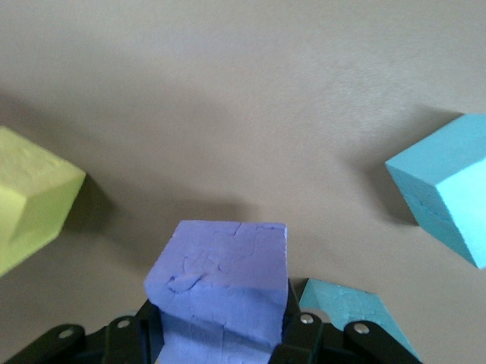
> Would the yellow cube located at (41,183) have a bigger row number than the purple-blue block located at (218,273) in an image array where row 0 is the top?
no
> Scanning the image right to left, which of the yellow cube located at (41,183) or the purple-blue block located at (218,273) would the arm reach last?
the yellow cube
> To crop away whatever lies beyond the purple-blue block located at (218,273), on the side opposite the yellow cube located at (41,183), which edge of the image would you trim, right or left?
right
